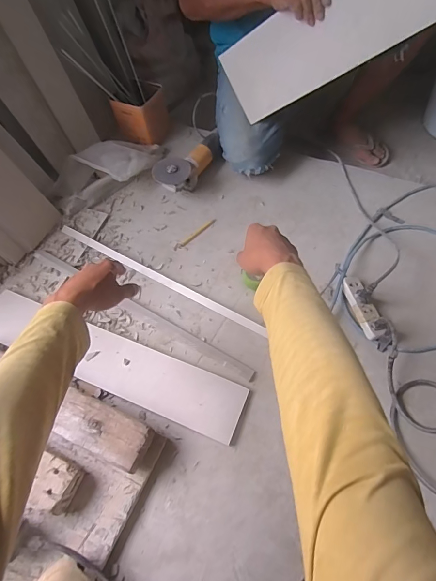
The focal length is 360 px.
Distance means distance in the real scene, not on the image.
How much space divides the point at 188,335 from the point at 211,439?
0.682 feet

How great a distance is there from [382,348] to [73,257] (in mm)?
723

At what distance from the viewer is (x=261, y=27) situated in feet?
2.42

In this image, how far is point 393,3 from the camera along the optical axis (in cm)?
63.1

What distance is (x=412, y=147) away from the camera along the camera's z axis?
1.08 m

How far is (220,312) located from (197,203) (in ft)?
1.07

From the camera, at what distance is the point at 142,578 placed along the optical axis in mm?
579

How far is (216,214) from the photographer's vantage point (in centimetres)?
91.6

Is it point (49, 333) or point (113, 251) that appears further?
point (113, 251)

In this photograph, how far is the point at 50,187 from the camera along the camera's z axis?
93.5 cm

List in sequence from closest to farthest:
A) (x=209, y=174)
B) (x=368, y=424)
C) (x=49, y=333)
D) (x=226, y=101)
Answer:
(x=368, y=424) → (x=49, y=333) → (x=226, y=101) → (x=209, y=174)

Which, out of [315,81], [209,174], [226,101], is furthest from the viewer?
[209,174]

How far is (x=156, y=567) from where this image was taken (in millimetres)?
584

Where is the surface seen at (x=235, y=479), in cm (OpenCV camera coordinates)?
(3.1, 32.4, 62.5)

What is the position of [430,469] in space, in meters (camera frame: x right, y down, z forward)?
(0.366, 0.307, 0.607)

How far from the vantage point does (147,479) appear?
0.64 metres

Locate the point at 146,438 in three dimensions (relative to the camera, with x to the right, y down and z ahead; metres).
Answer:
(-0.118, 0.247, 0.612)

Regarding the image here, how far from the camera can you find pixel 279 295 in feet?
1.30

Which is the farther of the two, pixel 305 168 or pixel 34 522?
pixel 305 168

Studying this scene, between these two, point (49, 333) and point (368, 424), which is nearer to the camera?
point (368, 424)

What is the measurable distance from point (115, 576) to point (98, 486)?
13.0 centimetres

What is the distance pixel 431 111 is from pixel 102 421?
4.064 feet

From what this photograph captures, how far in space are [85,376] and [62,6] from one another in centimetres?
86.0
